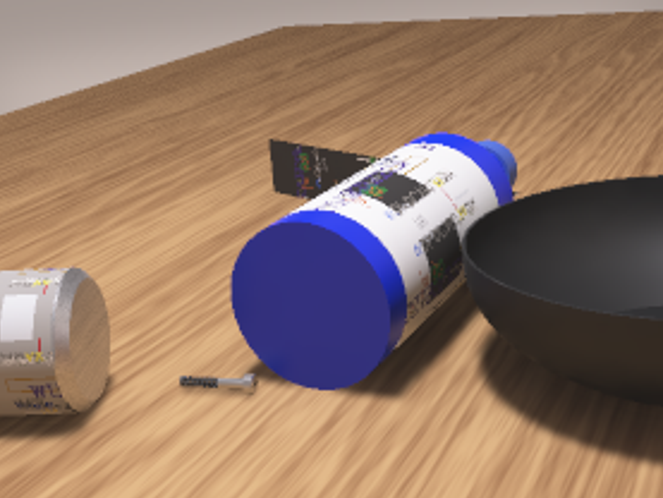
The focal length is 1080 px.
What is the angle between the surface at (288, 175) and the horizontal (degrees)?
90°
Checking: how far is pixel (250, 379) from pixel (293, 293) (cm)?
3.6 centimetres
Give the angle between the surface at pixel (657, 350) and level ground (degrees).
79°
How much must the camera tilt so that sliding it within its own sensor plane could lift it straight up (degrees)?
18°
